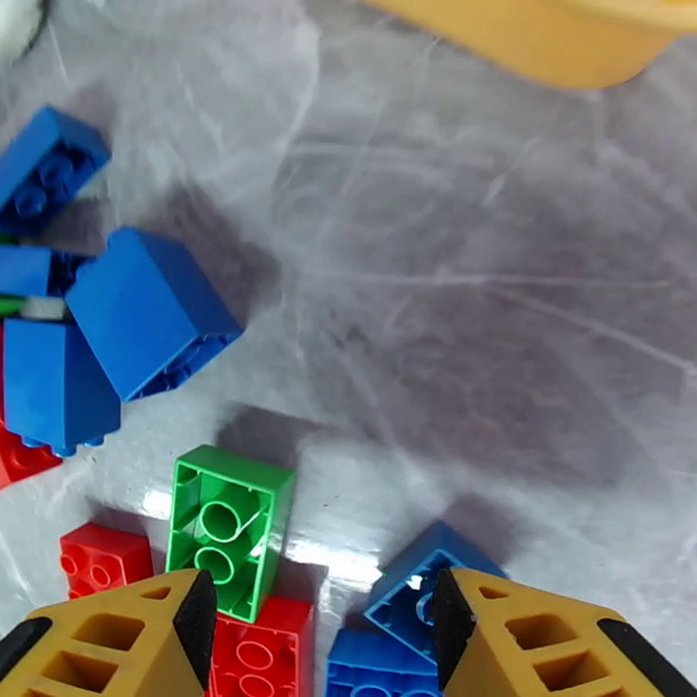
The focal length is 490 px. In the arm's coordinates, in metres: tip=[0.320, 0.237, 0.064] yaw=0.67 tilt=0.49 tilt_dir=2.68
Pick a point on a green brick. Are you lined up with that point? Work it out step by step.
Green brick: at (228, 530)
Spot straight below the gripper: (367, 503)
Gap right in the image ~ -0.039 m
Gap up in the image ~ -0.006 m
Image right, in the arm's axes = (cos(yaw), sin(yaw)) = (cos(0.67), sin(0.67)) = (0.784, 0.621)
Image up, in the arm's axes = (-sin(yaw), cos(yaw)) = (-0.621, 0.784)
Move = gap right * image right + gap up * image up = -0.039 * (0.784, 0.621) + (-0.006) * (-0.621, 0.784) = (-0.027, -0.029) m
Goal = tip + move = (0.320, 0.237) + (-0.027, -0.029) = (0.293, 0.208) m
Length of the move = sqrt((-0.027)**2 + (-0.029)**2) = 0.040 m
Lined up (within 0.02 m)? 0.040 >= 0.02, so no
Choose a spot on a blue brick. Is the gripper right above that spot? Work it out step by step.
Blue brick: at (420, 587)
Spot straight below the gripper: (367, 503)
Gap right in the image ~ 0.018 m
Gap up in the image ~ -0.021 m
Image right, in the arm's axes = (cos(yaw), sin(yaw)) = (cos(0.67), sin(0.67)) = (0.784, 0.621)
Image up, in the arm's axes = (-sin(yaw), cos(yaw)) = (-0.621, 0.784)
Move = gap right * image right + gap up * image up = 0.018 * (0.784, 0.621) + (-0.021) * (-0.621, 0.784) = (0.027, -0.005) m
Goal = tip + move = (0.320, 0.237) + (0.027, -0.005) = (0.347, 0.232) m
Length of the move = sqrt(0.027**2 + (-0.005)**2) = 0.027 m
Lined up (within 0.02 m)? 0.027 >= 0.02, so no
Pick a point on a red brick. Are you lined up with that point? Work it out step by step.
Red brick: at (258, 654)
Spot straight below the gripper: (367, 503)
Gap right in the image ~ -0.032 m
Gap up in the image ~ -0.052 m
Image right, in the arm's axes = (cos(yaw), sin(yaw)) = (cos(0.67), sin(0.67)) = (0.784, 0.621)
Image up, in the arm's axes = (-sin(yaw), cos(yaw)) = (-0.621, 0.784)
Move = gap right * image right + gap up * image up = -0.032 * (0.784, 0.621) + (-0.052) * (-0.621, 0.784) = (0.007, -0.061) m
Goal = tip + move = (0.320, 0.237) + (0.007, -0.061) = (0.327, 0.176) m
Length of the move = sqrt(0.007**2 + (-0.061)**2) = 0.061 m
Lined up (within 0.02 m)? 0.061 >= 0.02, so no
